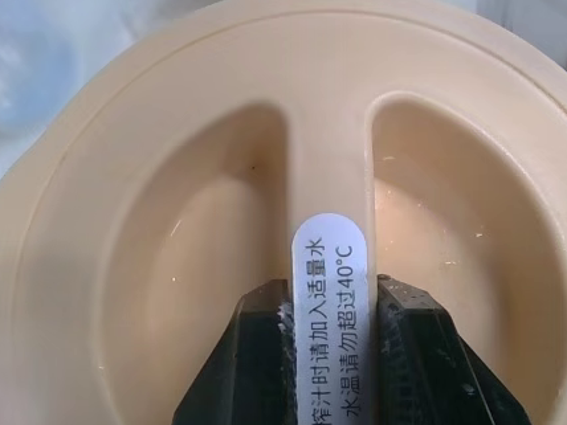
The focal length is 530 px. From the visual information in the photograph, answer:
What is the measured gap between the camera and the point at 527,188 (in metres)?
0.108

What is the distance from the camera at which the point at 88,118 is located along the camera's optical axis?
0.114 meters

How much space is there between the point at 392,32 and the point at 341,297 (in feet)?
0.202

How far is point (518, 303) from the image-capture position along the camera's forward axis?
0.359 feet

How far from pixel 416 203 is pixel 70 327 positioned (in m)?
0.079

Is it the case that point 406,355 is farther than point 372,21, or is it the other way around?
point 372,21

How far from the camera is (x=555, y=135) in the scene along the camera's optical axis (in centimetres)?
11.1

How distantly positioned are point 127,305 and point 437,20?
0.090 metres

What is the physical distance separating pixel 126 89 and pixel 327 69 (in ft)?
0.142

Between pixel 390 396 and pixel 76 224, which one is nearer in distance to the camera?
pixel 390 396

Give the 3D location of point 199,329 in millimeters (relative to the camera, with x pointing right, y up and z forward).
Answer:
(-18, -25, 110)

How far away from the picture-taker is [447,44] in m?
0.116

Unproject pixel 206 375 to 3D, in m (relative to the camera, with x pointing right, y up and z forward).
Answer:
(-0.011, -0.024, 0.075)

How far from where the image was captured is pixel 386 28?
0.385 feet

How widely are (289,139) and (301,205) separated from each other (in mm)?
16

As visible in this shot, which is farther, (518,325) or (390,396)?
(518,325)

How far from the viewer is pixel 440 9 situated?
119mm

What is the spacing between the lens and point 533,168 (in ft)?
0.357

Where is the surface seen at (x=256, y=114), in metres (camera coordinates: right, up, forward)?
(-0.006, 0.020, 0.112)

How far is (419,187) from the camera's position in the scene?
122mm
